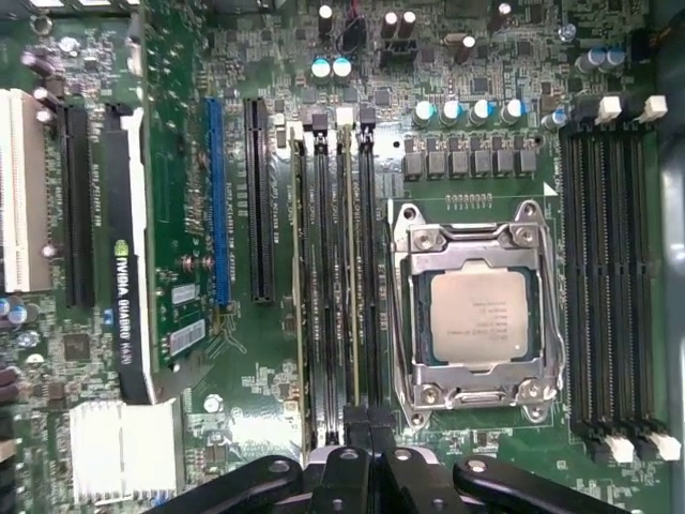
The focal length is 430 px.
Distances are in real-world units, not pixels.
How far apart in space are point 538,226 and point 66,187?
0.695ft

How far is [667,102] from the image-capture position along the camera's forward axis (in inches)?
7.56

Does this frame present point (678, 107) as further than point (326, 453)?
Yes

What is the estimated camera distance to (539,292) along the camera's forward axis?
19.0cm

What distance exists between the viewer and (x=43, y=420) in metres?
0.192

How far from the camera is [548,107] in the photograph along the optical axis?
193 millimetres

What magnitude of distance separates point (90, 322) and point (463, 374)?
17.1cm

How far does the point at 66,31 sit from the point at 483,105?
0.192 metres

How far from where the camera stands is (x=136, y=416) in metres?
0.184

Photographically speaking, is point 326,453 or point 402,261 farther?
point 402,261

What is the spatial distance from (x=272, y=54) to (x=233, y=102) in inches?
1.12

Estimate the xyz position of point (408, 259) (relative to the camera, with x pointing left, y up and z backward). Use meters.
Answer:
(-0.030, 0.002, -0.191)

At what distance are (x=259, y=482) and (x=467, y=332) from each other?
4.73 inches

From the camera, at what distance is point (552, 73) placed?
0.196 meters

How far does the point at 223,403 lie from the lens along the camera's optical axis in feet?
0.635

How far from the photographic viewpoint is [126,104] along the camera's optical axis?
0.192m

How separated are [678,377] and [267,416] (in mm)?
189

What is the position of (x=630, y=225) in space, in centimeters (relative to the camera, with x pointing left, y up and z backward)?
(-13.5, 1.8, -19.5)

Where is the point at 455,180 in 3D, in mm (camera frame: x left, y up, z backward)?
(-53, 38, -195)

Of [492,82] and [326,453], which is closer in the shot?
[326,453]

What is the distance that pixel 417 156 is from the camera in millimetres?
188
